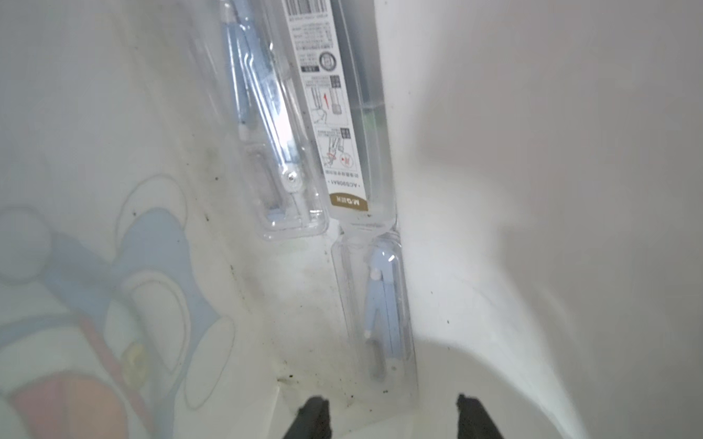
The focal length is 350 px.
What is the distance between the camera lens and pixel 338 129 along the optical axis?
15.9cm

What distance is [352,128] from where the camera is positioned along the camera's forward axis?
157 millimetres

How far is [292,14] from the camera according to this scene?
0.441ft

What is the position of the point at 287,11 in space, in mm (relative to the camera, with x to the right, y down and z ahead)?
(-23, -72, 134)

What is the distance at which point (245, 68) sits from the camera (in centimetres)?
15.6

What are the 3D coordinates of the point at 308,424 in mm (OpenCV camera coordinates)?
(-10, 45, 84)

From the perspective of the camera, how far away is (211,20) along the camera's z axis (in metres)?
0.15

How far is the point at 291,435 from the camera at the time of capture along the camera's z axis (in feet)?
0.27

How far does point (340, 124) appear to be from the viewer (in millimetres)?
157

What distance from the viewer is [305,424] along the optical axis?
8.4 cm

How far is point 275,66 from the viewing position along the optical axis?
0.495ft
